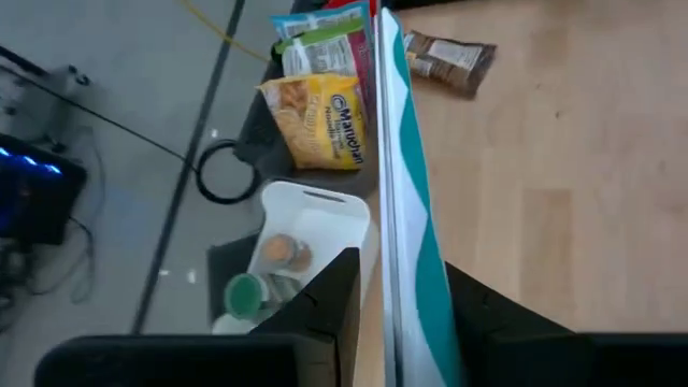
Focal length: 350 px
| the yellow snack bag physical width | 10.6 cm. |
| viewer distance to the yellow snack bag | 39.6 cm. |
